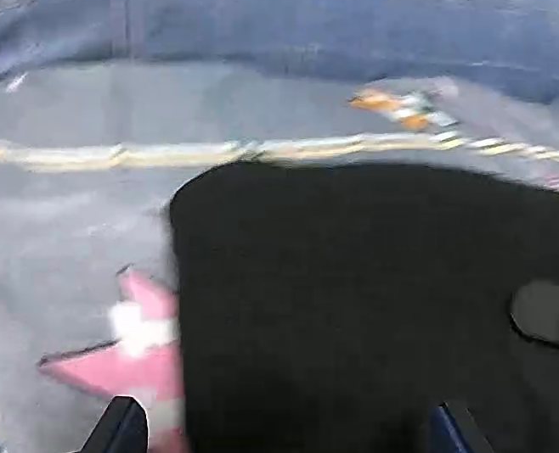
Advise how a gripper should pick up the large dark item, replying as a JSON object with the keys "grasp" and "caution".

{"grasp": "Close the fingers gently on an exposed edge, then lift slowly.", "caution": "It looks like it may be soft, so avoid catching the printed sheet underneath."}

Is the gap between the camera and the point at (377, 373) smaller than 0.14 meters? True or false?

false

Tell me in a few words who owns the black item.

Can't tell from a photo.

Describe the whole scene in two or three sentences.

A large black item, possibly fabric, lies on a grayish-blue surface printed with colorful designs, including a pink star shape and a pale striped line. A bluer band runs along the top of the view. The image is somewhat blurry, and dark gripper tips show at the bottom edge.

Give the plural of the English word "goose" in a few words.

It's "geese".

How far apart are the spot at (469, 130) and the spot at (436, 93) in real space, point to point?

0.076 meters

